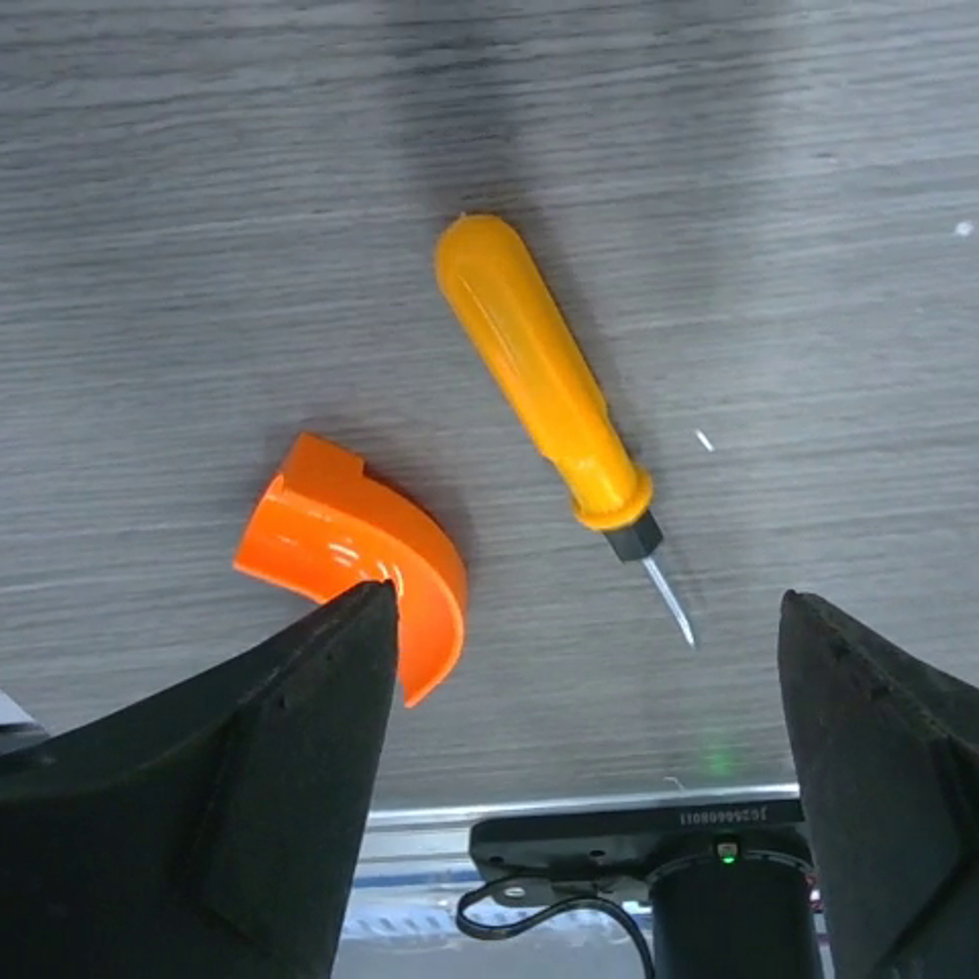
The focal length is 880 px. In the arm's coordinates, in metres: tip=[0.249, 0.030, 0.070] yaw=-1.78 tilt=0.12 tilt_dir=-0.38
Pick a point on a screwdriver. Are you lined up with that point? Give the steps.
Screwdriver: at (545, 376)
Spot straight below the gripper: (583, 443)
Offset right in the picture: about -0.008 m
Offset up in the picture: about 0.017 m
Picture right, in the arm's axes = (cos(yaw), sin(yaw)) = (cos(-1.78), sin(-1.78)) = (-0.208, -0.978)
Picture up, in the arm's axes = (-sin(yaw), cos(yaw)) = (0.978, -0.208)
Move = offset right * picture right + offset up * picture up = -0.008 * (-0.208, -0.978) + 0.017 * (0.978, -0.208) = (0.018, 0.004) m
New position = tip + move = (0.249, 0.030) + (0.018, 0.004) = (0.267, 0.034) m
Distance to move = sqrt(0.018^2 + 0.004^2) = 0.018 m
Lined up (within 0.02 m)? 0.018 < 0.02, so yes
